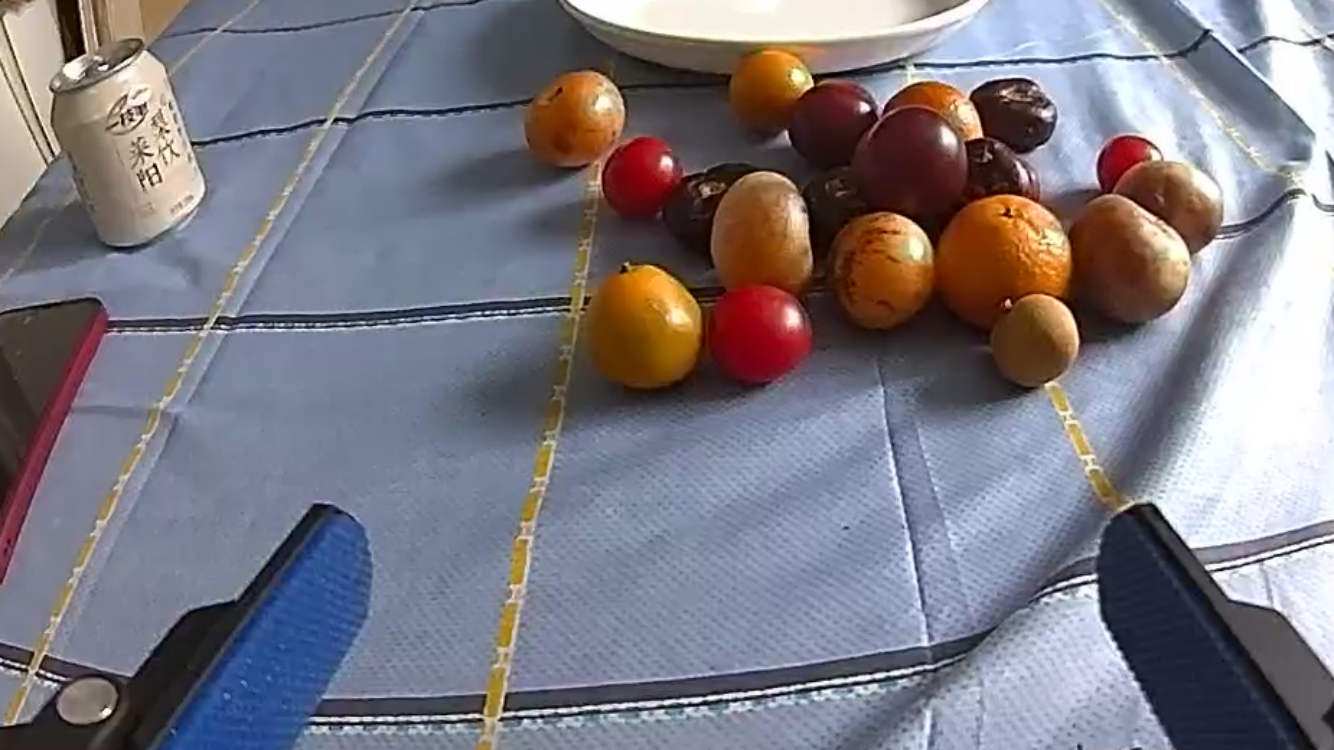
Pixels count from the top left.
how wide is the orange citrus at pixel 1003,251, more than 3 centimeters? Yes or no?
Yes
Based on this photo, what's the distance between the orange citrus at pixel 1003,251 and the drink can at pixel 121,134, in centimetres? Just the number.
38.0
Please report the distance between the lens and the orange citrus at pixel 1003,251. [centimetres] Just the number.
27.7
